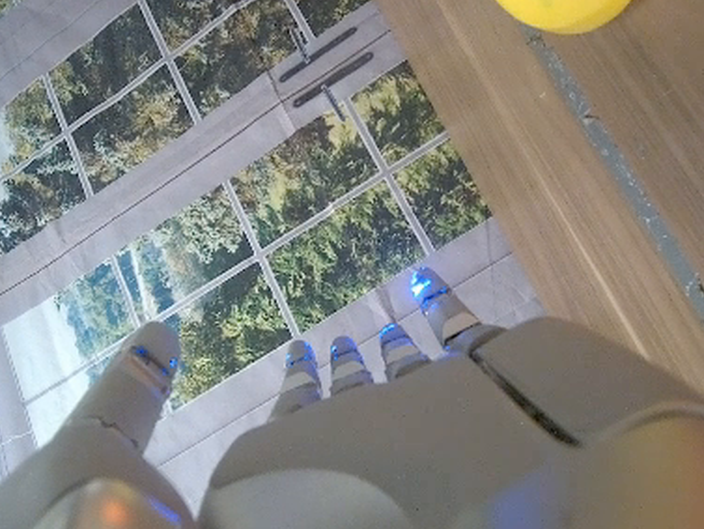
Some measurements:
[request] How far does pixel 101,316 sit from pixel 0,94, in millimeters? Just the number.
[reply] 421
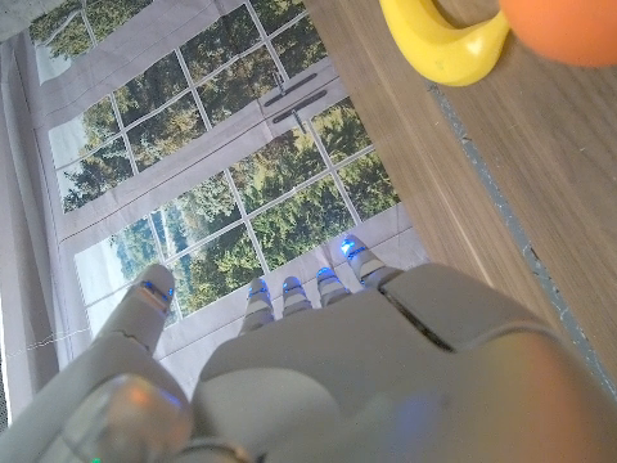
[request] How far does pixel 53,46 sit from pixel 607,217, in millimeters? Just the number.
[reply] 1160
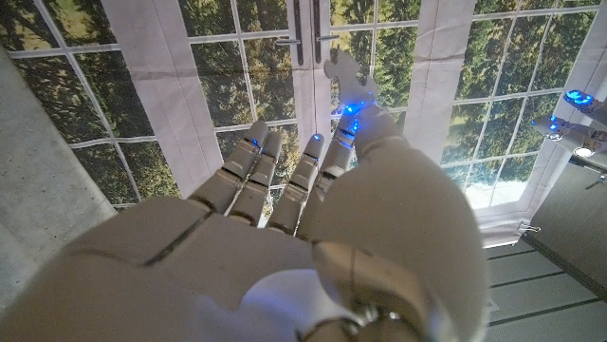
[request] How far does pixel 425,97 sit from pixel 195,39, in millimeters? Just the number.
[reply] 622
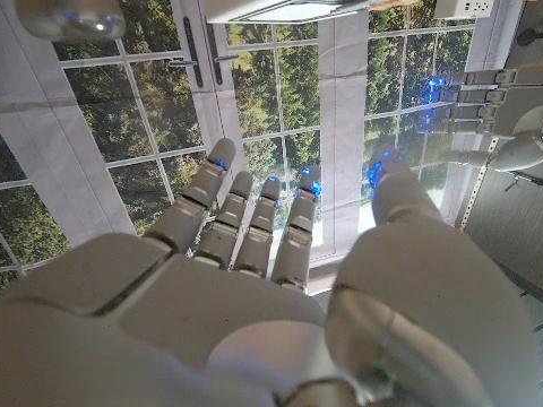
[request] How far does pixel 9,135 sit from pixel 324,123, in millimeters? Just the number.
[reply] 719
